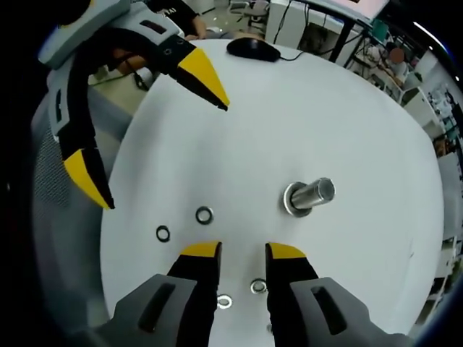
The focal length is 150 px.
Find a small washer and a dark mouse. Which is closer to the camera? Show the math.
Small washer: at (205, 215), depth ≈ 15.4 cm
Dark mouse: at (247, 47), depth ≈ 22.1 cm
Comparison: 15.4 < 22.1
Closer to the camera: small washer
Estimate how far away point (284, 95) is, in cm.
20.6
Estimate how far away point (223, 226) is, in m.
0.151
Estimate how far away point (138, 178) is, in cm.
16.3
